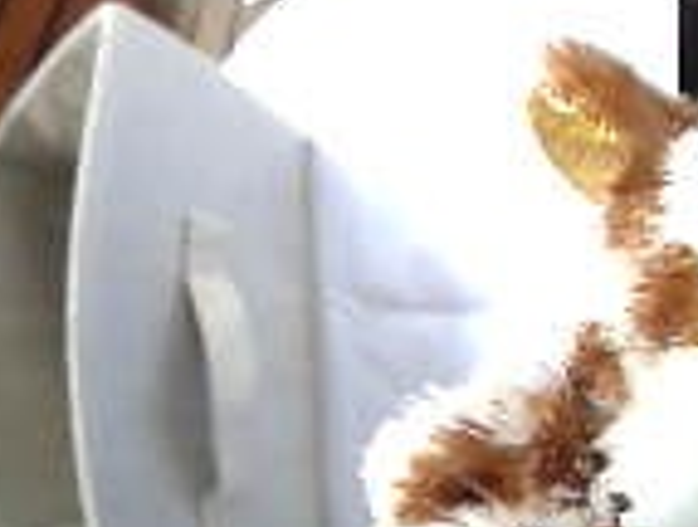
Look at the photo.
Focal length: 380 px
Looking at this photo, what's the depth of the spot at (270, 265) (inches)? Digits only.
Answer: 7.6
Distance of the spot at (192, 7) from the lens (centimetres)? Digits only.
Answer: 95.7
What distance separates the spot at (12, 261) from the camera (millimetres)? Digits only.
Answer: 228
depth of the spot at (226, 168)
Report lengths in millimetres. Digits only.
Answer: 170
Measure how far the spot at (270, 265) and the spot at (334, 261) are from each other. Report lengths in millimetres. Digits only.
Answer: 62
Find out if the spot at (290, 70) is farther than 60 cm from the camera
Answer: No
